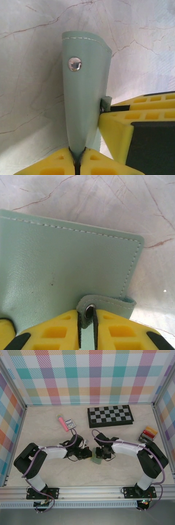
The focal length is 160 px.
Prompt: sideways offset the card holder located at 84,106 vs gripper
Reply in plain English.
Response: 0.4 cm to the right or so.

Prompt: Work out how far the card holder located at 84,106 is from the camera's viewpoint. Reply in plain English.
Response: 8.1 cm, roughly.

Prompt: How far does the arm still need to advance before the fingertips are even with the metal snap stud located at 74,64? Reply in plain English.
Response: Looks like 0.7 cm.

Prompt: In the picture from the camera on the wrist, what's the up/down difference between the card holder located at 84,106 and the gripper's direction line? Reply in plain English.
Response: A correction of 3.3 cm up.

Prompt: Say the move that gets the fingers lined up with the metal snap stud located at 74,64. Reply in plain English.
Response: 0.2 cm to the left and 5.4 cm up, then it's aligned.

